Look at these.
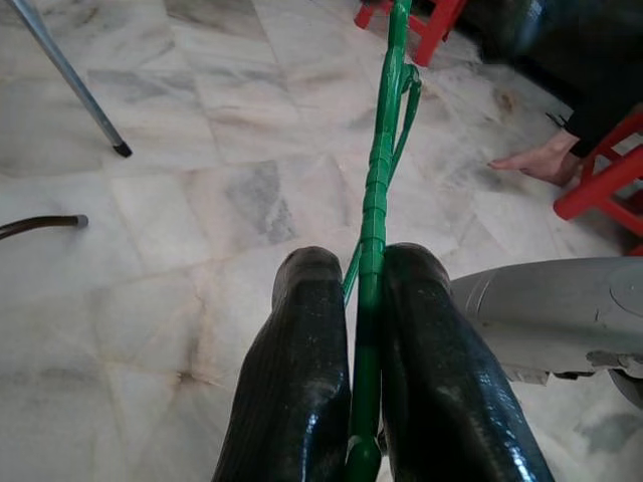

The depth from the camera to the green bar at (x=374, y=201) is 0.101m.
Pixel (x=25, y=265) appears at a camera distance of 0.797m.
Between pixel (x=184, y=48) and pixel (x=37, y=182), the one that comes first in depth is pixel (x=37, y=182).
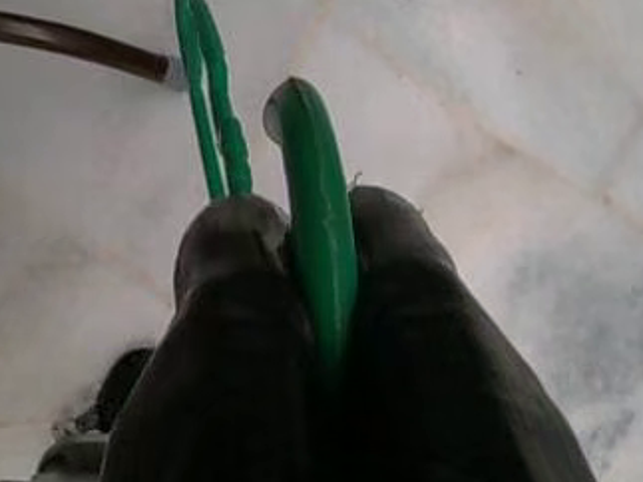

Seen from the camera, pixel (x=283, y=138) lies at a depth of 0.085m.
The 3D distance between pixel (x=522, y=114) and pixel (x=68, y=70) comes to 0.380m.
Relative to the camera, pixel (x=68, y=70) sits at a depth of 0.633m.
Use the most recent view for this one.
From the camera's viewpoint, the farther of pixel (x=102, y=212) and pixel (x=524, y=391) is pixel (x=102, y=212).
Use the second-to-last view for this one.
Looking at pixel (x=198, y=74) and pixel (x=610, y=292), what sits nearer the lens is pixel (x=610, y=292).
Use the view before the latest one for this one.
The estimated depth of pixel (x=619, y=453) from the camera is 0.996m.
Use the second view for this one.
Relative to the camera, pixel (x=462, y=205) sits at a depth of 0.675m.
